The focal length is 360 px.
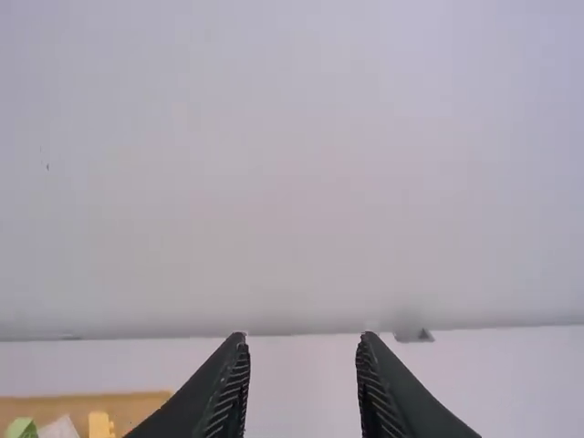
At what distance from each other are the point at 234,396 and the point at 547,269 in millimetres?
728

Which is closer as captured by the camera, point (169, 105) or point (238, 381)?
point (238, 381)

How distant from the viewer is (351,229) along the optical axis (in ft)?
1.898

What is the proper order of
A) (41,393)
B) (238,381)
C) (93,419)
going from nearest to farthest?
(238,381) → (93,419) → (41,393)

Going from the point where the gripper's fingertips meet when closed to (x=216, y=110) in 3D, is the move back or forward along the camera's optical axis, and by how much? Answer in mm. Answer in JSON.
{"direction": "forward", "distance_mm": 408}

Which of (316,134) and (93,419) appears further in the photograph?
(316,134)

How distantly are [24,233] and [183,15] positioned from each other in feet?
1.308

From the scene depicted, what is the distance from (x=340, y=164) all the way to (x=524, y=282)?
0.410 metres

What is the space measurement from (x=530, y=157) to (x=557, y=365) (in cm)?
32.9

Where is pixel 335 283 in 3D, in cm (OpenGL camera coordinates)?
(6.0, -10.4, -60.8)

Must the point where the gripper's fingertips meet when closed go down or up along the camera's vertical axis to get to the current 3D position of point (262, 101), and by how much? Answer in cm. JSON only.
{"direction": "up", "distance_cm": 20.5}

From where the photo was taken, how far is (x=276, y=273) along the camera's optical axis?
592 millimetres

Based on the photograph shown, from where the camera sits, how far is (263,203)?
0.552 meters

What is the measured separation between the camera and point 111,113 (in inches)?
19.40

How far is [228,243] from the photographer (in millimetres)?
568

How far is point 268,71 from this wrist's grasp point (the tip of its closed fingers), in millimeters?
467

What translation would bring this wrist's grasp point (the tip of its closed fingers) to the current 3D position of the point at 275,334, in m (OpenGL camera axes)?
(-0.044, -0.163, -0.533)

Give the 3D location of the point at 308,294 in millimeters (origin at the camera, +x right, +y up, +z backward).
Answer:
(15, -123, -610)

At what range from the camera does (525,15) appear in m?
0.497

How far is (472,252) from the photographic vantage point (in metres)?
0.612

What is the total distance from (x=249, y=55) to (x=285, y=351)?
0.443 m

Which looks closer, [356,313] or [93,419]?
[93,419]

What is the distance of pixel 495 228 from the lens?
601 millimetres

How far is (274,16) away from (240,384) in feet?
1.632

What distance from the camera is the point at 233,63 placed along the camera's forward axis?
19.06 inches

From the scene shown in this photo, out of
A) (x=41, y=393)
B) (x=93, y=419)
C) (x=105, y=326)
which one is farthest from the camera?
(x=105, y=326)

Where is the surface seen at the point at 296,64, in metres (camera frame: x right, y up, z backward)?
(-0.005, 0.219, -0.491)
